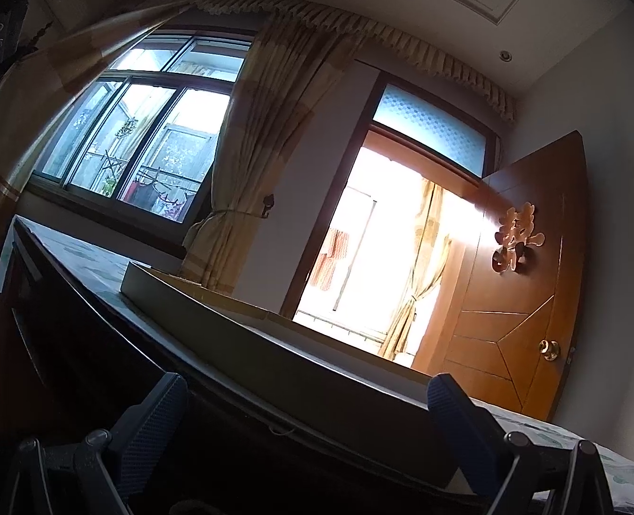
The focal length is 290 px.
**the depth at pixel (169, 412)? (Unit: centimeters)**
roughly 8.1 centimeters

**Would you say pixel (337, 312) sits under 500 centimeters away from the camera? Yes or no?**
yes

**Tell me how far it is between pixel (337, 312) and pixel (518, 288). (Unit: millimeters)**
roughly 1740 millimeters

